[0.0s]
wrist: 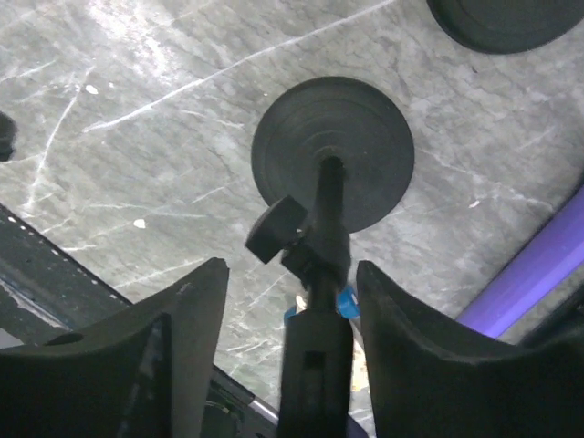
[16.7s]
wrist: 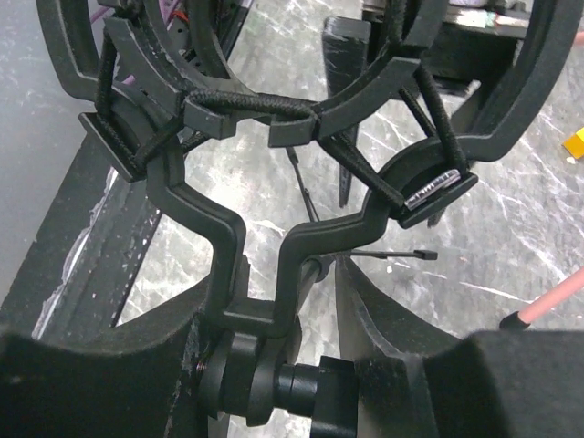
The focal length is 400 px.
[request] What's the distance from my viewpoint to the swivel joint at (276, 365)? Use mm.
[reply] 96 millimeters.
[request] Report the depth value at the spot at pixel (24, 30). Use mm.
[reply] 511 millimeters.
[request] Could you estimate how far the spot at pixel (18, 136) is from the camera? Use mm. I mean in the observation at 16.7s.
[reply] 468 millimeters.
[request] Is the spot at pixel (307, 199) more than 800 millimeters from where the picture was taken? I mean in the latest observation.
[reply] No.
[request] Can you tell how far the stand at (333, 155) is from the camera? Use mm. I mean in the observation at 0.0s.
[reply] 279 millimeters.
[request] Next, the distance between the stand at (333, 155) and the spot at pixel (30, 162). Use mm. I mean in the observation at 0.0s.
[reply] 235 millimeters.
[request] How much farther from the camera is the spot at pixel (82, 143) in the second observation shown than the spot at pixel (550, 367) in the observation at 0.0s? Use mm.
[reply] 427 millimeters.
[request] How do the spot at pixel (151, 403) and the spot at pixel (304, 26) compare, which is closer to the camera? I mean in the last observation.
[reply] The spot at pixel (151, 403).
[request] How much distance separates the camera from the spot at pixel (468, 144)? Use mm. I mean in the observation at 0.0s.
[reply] 277 millimeters.
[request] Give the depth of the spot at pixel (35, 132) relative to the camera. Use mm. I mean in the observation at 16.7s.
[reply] 469 millimeters.
